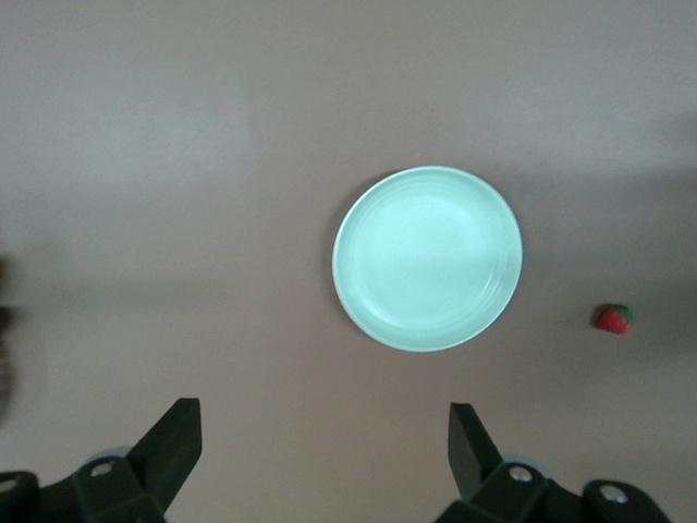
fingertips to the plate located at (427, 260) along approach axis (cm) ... 30.4
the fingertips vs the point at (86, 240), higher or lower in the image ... lower
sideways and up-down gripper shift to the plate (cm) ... 9.3 right, then 4.2 up
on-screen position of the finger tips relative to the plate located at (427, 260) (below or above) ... below
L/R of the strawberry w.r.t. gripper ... right
